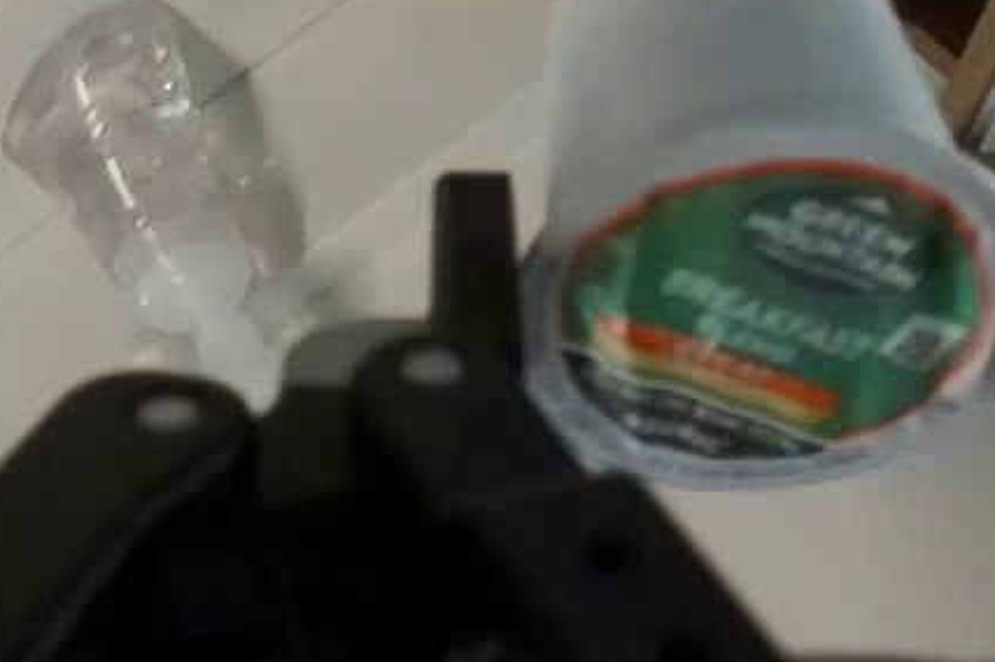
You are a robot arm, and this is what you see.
Q: Does the green lid @ [784, 311] surpass 17 mm in width?
A: Yes
Q: Please tell me the depth of the green lid @ [784, 311] as seen from the camera. Measure in millimetres.
A: 147 mm
